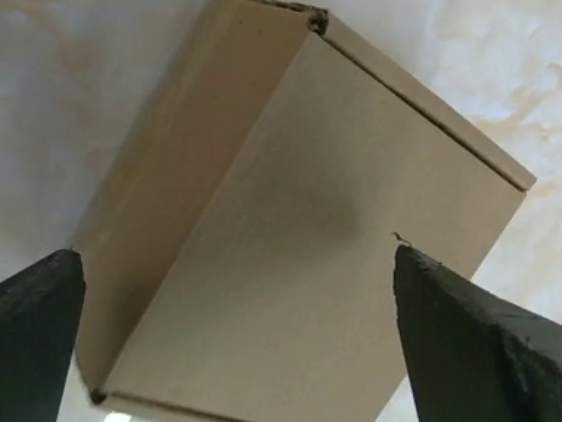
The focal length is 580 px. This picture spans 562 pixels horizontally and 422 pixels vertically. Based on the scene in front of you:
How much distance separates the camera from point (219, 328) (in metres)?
0.15

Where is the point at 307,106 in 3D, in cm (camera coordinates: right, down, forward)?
(0.6, -2.5, 13.9)

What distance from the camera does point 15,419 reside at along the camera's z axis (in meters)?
0.10

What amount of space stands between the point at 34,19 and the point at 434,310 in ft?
0.43

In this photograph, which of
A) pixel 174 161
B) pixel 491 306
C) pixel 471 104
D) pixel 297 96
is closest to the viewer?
pixel 491 306

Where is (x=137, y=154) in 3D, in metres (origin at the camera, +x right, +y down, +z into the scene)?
(-0.047, -0.019, 0.187)

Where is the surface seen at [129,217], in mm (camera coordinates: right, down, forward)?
(-45, 2, 169)

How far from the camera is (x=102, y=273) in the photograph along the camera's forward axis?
16.6cm

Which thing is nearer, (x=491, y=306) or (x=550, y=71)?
(x=491, y=306)

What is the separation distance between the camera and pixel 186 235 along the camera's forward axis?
13.9 centimetres

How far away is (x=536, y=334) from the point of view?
0.09 m

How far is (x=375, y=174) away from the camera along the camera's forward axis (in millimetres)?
157

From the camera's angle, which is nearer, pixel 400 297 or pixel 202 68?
pixel 400 297

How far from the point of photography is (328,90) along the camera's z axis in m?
0.14

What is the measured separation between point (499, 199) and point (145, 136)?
11.4 cm

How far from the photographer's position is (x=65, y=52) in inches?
6.43

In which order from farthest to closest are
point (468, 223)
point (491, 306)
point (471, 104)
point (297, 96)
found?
point (471, 104)
point (468, 223)
point (297, 96)
point (491, 306)

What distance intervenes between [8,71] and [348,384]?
0.14m

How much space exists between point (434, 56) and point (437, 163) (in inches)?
3.13

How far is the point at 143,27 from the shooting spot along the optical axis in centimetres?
17.1

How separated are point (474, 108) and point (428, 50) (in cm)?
3.8

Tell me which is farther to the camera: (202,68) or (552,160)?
(552,160)
